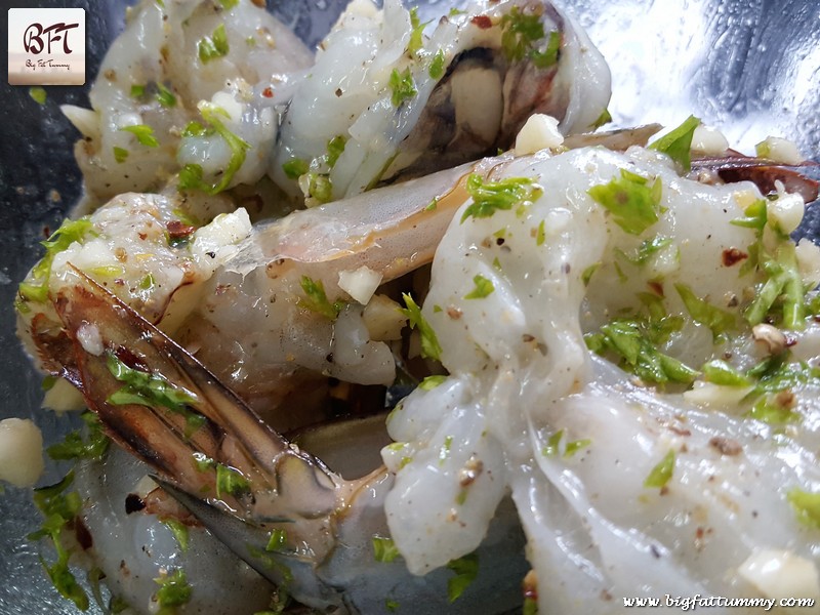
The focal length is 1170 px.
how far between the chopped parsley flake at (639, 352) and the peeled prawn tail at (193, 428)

46 mm

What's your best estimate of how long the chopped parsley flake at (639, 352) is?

12 mm

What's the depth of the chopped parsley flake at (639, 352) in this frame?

122 mm

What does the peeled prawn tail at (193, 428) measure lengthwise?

41 mm

